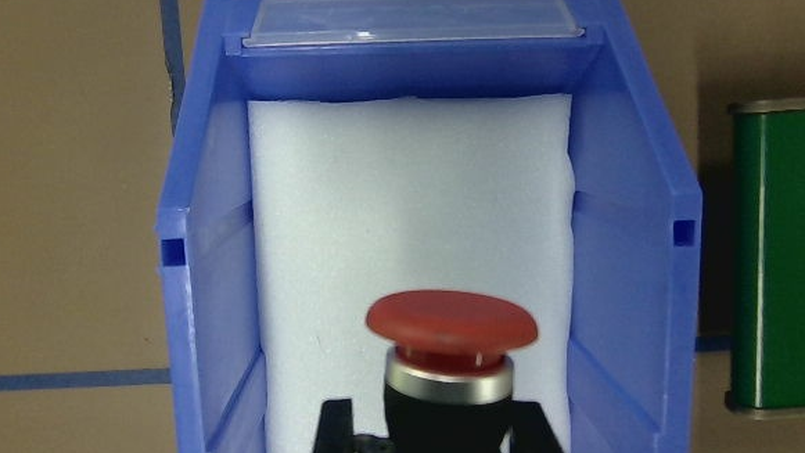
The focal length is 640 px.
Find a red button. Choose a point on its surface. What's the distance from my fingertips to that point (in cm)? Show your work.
Where the fingertips would meet: at (440, 436), depth ≈ 16.0 cm
Red button: at (462, 331), depth ≈ 13.1 cm
Ahead = object depth − fingertip depth = 13.1 − 16.0 = -2.9 cm
Right of the fingertips ≈ 0.2 cm
Down from the fingertips ≈ -3.2 cm
Distance = √(ahead² + right² + down²) = √((-2.9)² + 0.2² + (-3.2)²) = 4.3 cm
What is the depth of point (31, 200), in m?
0.368
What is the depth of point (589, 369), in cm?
32.1
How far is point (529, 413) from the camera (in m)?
0.148
